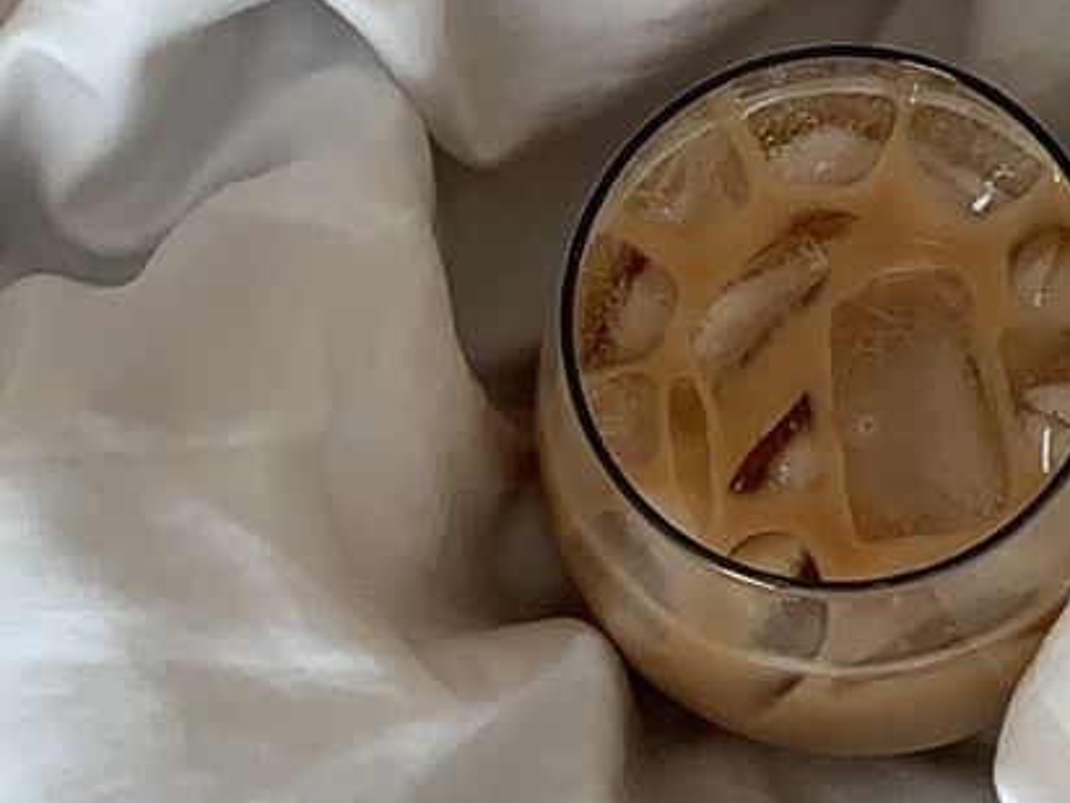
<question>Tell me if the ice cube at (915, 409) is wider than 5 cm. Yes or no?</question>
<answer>no</answer>
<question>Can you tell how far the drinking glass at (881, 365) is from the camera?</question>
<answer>I'd estimate 66.8 cm.</answer>
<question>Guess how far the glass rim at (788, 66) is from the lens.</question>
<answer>About 67.3 cm.</answer>
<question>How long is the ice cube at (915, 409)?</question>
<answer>It measures roughly 3.8 cm.</answer>
